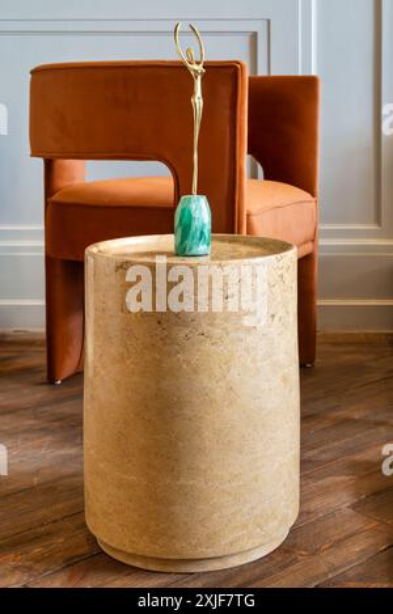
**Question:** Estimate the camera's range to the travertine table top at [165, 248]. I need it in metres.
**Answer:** Approximately 2.48 m.

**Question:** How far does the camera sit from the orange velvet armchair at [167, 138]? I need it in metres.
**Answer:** Approximately 2.93 m.

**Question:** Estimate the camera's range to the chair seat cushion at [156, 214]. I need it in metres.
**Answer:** Approximately 3.04 m.

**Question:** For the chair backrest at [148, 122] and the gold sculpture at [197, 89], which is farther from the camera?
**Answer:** The chair backrest.

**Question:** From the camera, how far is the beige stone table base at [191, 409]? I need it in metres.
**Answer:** Approximately 2.30 m.

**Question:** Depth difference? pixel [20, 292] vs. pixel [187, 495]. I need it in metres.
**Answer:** Approximately 1.66 m.

